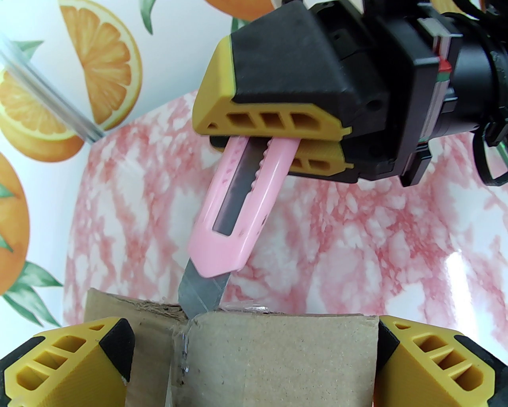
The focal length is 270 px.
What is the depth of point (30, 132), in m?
0.38
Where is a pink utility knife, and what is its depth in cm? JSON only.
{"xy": [237, 199], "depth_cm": 10.0}
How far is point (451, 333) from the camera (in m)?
0.06
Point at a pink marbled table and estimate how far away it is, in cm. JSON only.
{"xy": [358, 238], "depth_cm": 24.6}
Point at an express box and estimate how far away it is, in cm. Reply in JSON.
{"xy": [278, 358], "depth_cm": 6.7}
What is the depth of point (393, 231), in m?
0.23
